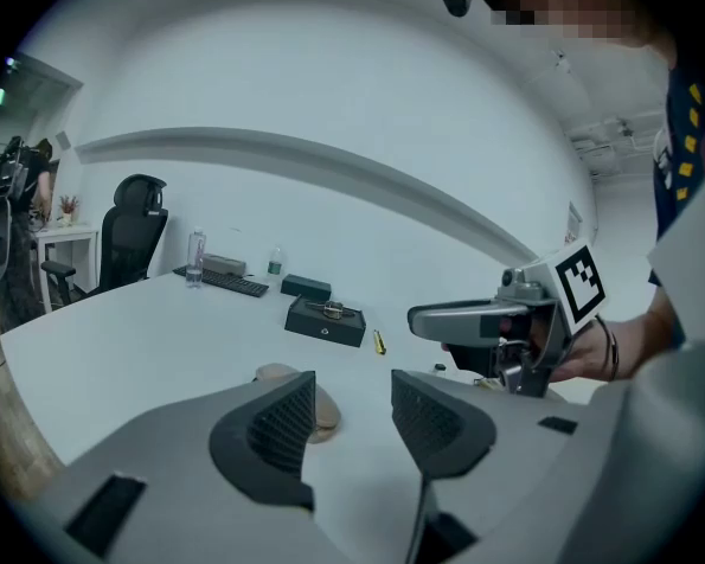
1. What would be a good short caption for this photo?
Hand-held grippers over a white tabletop
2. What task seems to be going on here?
Someone is using hand-held grippers to handle objects on a white table.
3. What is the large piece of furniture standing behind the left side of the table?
A black office chair
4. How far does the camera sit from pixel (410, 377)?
About 8.7 centimeters
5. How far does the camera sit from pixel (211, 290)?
About 60.3 centimeters
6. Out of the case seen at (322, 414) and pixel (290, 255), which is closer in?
The case seen at (322, 414)
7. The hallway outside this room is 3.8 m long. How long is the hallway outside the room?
3.8 m
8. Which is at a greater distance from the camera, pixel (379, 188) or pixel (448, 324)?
Pixel (379, 188)
